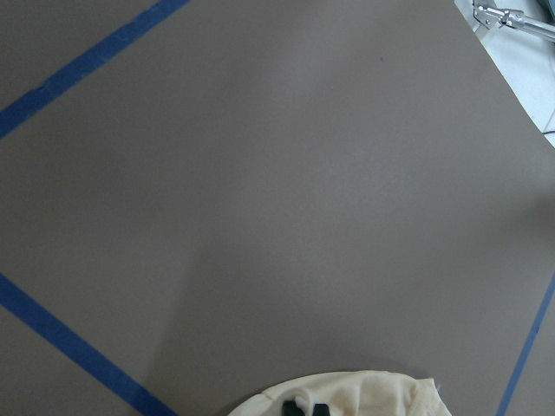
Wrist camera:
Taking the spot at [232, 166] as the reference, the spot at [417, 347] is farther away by 0.054 metres.
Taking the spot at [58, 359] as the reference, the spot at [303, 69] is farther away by 0.087 metres.
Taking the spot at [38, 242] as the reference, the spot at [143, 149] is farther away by 0.029 metres.
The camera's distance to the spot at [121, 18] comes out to 0.224 metres.
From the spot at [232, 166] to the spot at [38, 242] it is 0.110 metres.
